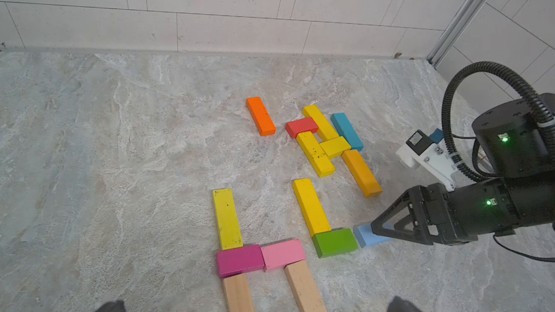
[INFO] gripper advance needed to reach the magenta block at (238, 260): 8 inches.
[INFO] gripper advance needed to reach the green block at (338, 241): 9 inches.
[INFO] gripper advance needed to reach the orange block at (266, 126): 16 inches.
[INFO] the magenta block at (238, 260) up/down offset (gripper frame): It's 8 inches down in the gripper's frame.
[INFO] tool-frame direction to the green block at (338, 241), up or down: To aim directly at the green block at (338, 241), the end effector must shift, in its own frame, down.
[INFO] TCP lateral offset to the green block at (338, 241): Right by 5 inches.
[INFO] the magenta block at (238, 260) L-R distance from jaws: Left by 1 inch.
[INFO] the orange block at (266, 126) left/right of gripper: Right.
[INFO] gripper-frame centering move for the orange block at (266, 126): The gripper should go 1 inch right and 4 inches down.
